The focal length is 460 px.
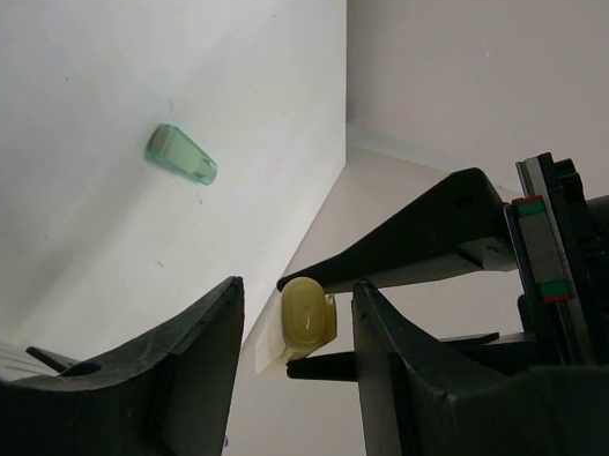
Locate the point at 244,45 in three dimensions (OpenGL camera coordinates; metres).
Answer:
(-0.049, 0.149, -0.370)

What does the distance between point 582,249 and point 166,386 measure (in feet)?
0.371

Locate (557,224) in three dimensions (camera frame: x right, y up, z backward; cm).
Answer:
(7.0, 0.1, -12.4)

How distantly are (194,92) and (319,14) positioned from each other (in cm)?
20.9

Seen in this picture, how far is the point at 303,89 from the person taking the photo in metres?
0.512

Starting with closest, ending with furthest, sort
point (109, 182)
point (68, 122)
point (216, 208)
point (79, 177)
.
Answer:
point (68, 122), point (79, 177), point (109, 182), point (216, 208)

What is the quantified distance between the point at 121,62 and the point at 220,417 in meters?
0.222

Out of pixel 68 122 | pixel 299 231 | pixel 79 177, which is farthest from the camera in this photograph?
pixel 299 231

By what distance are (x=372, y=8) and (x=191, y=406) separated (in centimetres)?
59.4

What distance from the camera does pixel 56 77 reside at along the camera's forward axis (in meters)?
0.228

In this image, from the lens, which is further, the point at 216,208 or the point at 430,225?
the point at 216,208

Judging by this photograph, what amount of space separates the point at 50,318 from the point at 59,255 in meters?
0.044

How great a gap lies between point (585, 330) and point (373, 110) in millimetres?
659

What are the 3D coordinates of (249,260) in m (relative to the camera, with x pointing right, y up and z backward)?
(-0.068, -0.039, -0.557)

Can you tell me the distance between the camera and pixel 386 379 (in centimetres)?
7.8

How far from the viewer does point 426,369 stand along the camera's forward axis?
0.244ft

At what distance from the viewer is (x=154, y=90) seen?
0.294m

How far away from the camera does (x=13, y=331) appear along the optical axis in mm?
265

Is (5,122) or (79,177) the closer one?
(5,122)

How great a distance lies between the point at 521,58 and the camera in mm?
543

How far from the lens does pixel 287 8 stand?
409 millimetres

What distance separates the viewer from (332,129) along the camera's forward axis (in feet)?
2.166

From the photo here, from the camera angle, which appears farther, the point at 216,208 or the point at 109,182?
the point at 216,208
